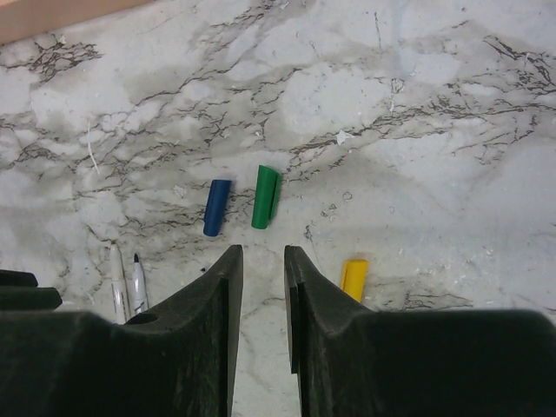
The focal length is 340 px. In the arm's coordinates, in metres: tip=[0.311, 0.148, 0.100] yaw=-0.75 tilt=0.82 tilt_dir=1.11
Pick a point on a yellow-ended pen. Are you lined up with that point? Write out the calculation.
Yellow-ended pen: at (354, 274)
Going straight down, the gripper lands at: (304, 224)
Gap right in the picture: about 0.034 m
Gap up in the picture: about -0.030 m
Picture right, in the arm's axes = (cos(yaw), sin(yaw)) = (cos(-0.75), sin(-0.75)) = (0.732, -0.682)
Picture up, in the arm's axes = (-sin(yaw), cos(yaw)) = (0.682, 0.732)
Move = gap right * picture right + gap up * picture up = 0.034 * (0.732, -0.682) + (-0.030) * (0.682, 0.732) = (0.004, -0.045) m
Target = tip + move = (0.311, 0.148) + (0.004, -0.045) = (0.315, 0.103) m
Distance to move = sqrt(0.004^2 + (-0.045)^2) = 0.045 m
Lined up (within 0.02 m)? 0.045 >= 0.02, so no
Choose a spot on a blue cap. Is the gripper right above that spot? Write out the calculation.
Blue cap: at (219, 193)
Going straight down, the gripper lands at: (304, 224)
Gap right in the picture: about -0.056 m
Gap up in the picture: about 0.020 m
Picture right, in the arm's axes = (cos(yaw), sin(yaw)) = (cos(-0.75), sin(-0.75)) = (0.732, -0.682)
Picture up, in the arm's axes = (-sin(yaw), cos(yaw)) = (0.682, 0.732)
Move = gap right * picture right + gap up * picture up = -0.056 * (0.732, -0.682) + 0.020 * (0.682, 0.732) = (-0.027, 0.053) m
Target = tip + move = (0.311, 0.148) + (-0.027, 0.053) = (0.284, 0.201) m
Distance to move = sqrt((-0.027)^2 + 0.053^2) = 0.059 m
Lined up (within 0.02 m)? 0.059 >= 0.02, so no
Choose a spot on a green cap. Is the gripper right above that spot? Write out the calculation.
Green cap: at (269, 178)
Going straight down, the gripper lands at: (304, 224)
Gap right in the picture: about -0.020 m
Gap up in the picture: about 0.030 m
Picture right, in the arm's axes = (cos(yaw), sin(yaw)) = (cos(-0.75), sin(-0.75)) = (0.732, -0.682)
Picture up, in the arm's axes = (-sin(yaw), cos(yaw)) = (0.682, 0.732)
Move = gap right * picture right + gap up * picture up = -0.020 * (0.732, -0.682) + 0.030 * (0.682, 0.732) = (0.006, 0.036) m
Target = tip + move = (0.311, 0.148) + (0.006, 0.036) = (0.317, 0.184) m
Distance to move = sqrt(0.006^2 + 0.036^2) = 0.036 m
Lined up (within 0.02 m)? 0.036 >= 0.02, so no
